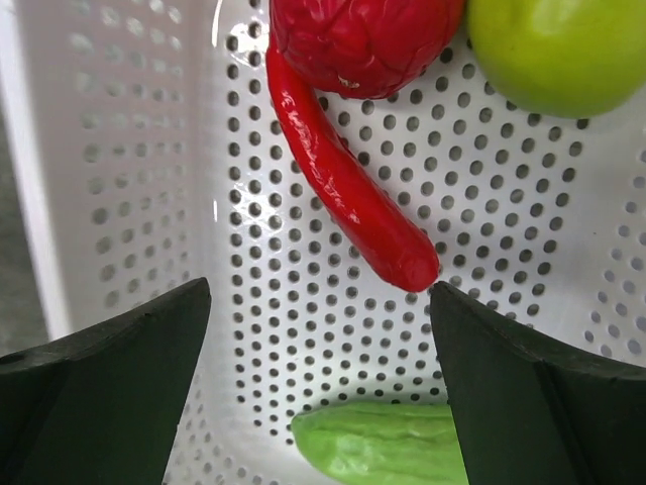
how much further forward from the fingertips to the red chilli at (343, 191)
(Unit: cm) about 4.2 centimetres
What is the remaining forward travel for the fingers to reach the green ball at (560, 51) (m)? about 0.036 metres
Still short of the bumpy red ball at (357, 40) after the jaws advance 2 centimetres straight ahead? yes
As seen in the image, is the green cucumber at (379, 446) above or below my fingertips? below
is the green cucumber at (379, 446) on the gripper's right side yes
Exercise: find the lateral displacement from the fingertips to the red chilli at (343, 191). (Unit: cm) right 1.0 centimetres
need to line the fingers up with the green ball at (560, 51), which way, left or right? right
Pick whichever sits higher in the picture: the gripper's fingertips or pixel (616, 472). the gripper's fingertips
